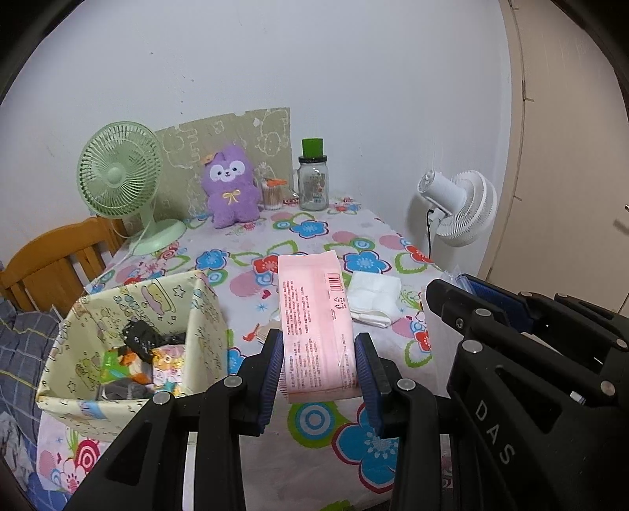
the surface at 252,127 distance from the surface at 272,182: 0.193 m
camera range to the surface at 356,175: 0.757 m
the surface at 252,127 behind the surface at 326,455 (depth): 0.406 m
